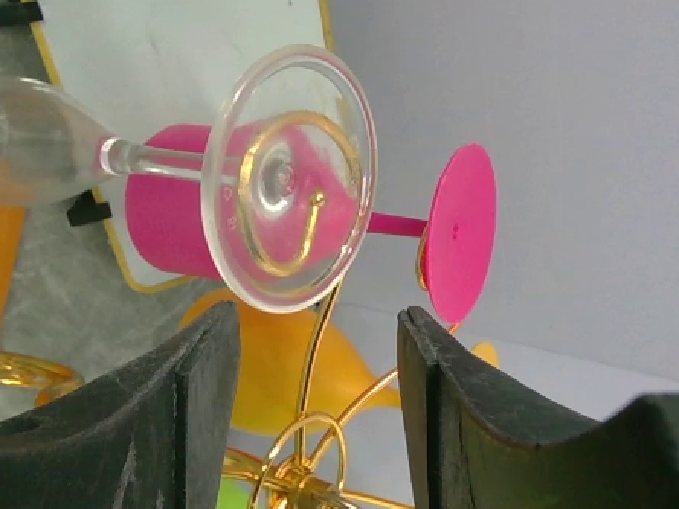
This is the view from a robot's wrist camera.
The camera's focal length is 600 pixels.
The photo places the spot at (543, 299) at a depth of 65.1 cm.
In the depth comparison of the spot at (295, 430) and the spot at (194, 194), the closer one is the spot at (295, 430).
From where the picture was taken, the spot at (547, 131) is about 53.1 cm away.
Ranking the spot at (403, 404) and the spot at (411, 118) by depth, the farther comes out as the spot at (411, 118).
